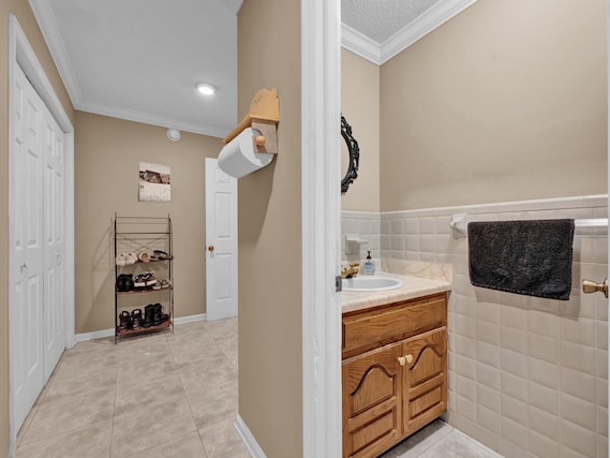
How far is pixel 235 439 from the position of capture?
5.05 feet

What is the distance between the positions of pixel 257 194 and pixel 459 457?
169 centimetres

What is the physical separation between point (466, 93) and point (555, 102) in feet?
1.51

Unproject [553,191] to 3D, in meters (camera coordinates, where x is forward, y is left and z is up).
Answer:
(1.30, -1.18, 0.18)

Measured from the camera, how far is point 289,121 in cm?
109

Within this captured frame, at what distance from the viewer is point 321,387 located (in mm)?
954

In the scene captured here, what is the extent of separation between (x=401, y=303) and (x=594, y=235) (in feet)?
2.79

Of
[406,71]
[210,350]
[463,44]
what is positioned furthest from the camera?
[210,350]

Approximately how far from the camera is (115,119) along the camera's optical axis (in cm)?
316

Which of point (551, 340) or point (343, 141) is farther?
point (343, 141)

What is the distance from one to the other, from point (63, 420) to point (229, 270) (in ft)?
7.28

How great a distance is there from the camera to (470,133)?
1.62 metres

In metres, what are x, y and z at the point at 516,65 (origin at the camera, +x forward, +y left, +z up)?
(1.44, -1.10, 0.85)

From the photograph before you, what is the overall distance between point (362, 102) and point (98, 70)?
226cm

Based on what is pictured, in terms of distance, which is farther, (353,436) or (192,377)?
(192,377)

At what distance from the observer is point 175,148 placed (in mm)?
3488

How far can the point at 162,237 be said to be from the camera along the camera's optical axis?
11.2 ft

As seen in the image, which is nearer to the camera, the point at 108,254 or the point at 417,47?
the point at 417,47

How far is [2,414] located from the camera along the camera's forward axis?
123cm

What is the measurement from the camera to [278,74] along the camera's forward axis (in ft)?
3.86

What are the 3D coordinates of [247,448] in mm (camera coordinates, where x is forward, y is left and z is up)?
(1463, 300, -1144)

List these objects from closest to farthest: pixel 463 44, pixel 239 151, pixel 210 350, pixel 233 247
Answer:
1. pixel 239 151
2. pixel 463 44
3. pixel 210 350
4. pixel 233 247

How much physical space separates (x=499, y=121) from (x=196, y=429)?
242cm
